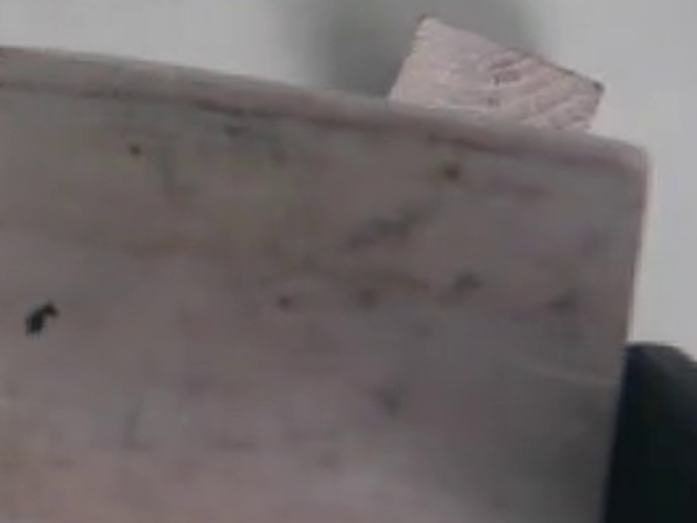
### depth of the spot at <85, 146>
11.0 cm

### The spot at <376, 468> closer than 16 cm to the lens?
yes

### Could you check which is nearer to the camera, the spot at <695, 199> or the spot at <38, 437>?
the spot at <38, 437>

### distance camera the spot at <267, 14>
30.0 cm

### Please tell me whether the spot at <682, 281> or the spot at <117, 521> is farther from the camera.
the spot at <682, 281>

